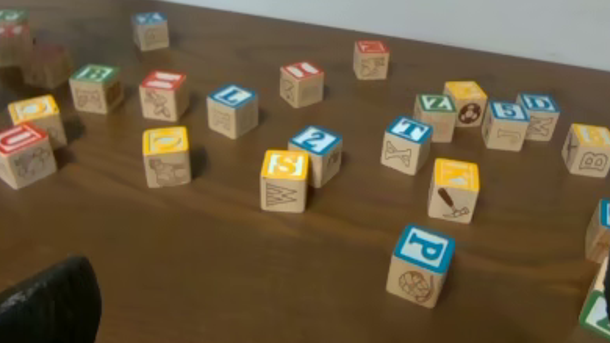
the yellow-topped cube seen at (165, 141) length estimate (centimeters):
4.1
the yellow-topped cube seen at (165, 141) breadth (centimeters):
2.9
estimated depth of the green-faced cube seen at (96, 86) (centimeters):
41.5
